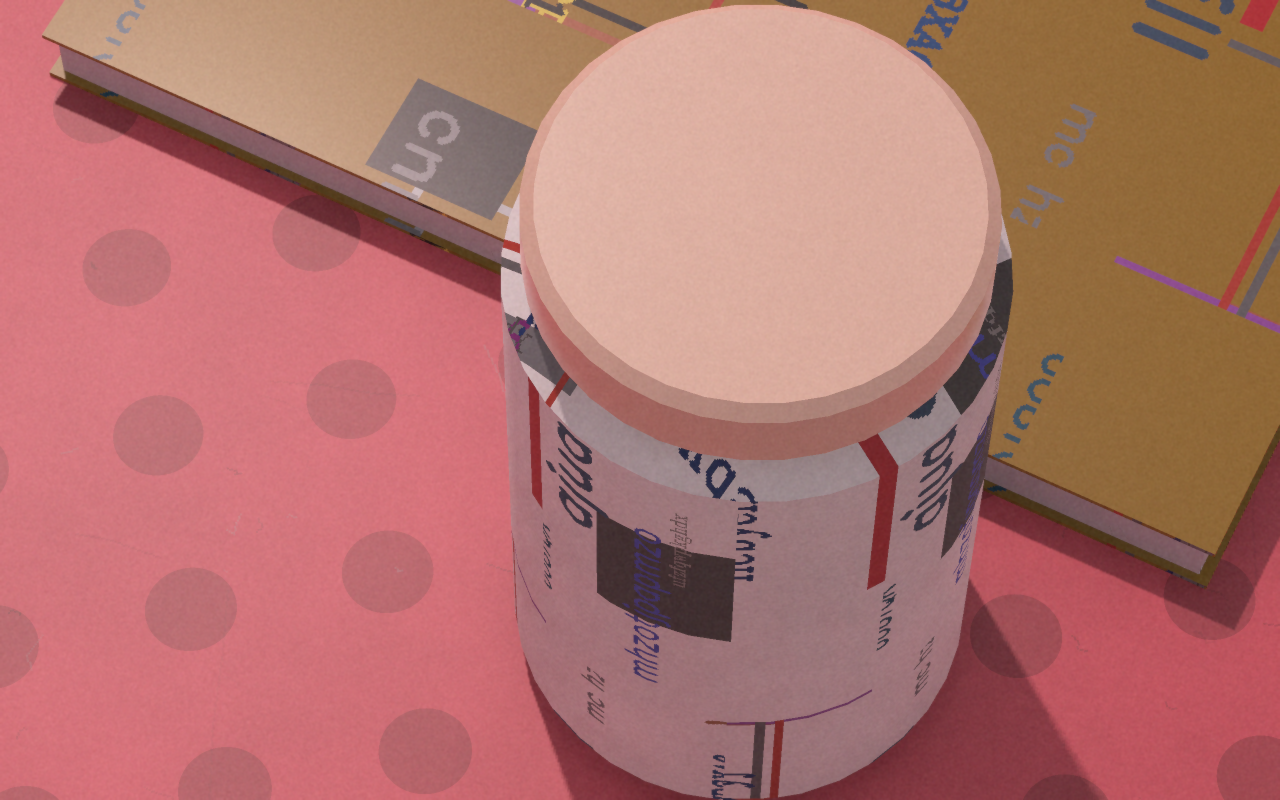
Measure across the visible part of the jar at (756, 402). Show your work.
Physical span ≈ 7.0 cm
Edge pixels: (506, 402), (995, 402)
Apparent span = 995 − 506 = 489 px
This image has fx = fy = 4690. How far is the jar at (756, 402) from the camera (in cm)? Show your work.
Depth = focal length × physical span / apparent span = 4690 × 7.0 / 489 = 67.1 cm
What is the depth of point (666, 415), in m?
0.64
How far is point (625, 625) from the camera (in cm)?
69.3
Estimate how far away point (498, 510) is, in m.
0.77
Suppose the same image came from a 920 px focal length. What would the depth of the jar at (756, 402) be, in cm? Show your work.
Depth = focal length × physical span / apparent span = 920 × 7.0 / 489 = 13.2 cm
